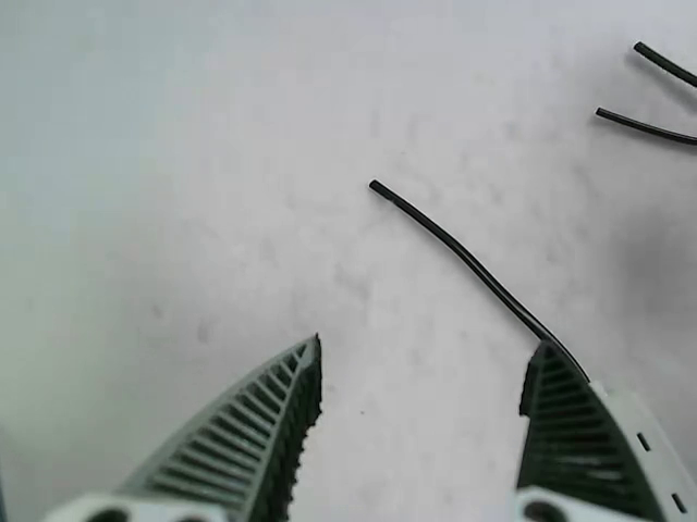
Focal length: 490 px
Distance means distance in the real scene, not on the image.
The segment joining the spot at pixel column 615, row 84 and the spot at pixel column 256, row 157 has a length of 18.0 centimetres.
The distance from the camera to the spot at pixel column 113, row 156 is 28.6 centimetres.
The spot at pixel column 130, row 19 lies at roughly 31.3 centimetres from the camera.
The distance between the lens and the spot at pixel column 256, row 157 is 26.5 centimetres.
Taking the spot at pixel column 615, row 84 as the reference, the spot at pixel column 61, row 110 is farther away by 7.2 centimetres.
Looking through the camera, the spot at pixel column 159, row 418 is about 23.7 centimetres away.
